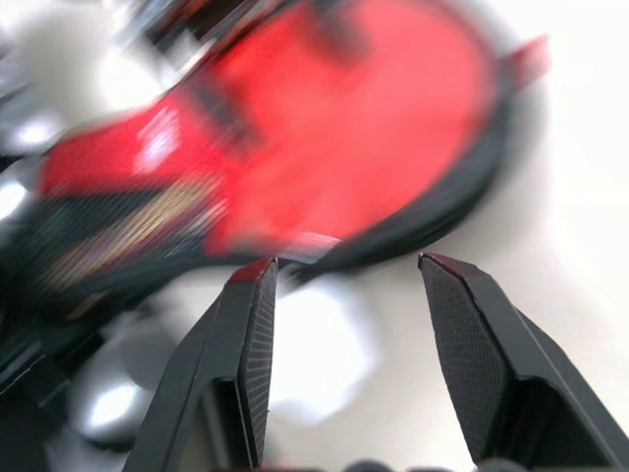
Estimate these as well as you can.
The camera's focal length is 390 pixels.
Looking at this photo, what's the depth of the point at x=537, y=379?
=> Around 6.0 cm.
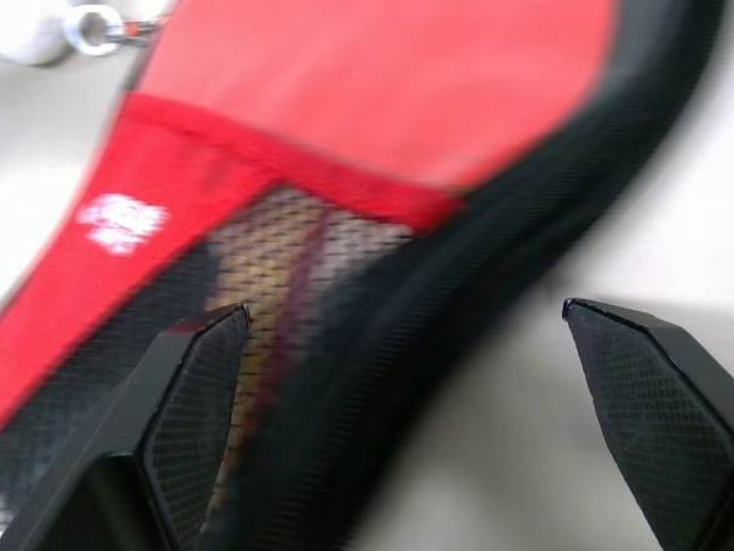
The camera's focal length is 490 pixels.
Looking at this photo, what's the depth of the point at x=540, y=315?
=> Around 10.8 cm.
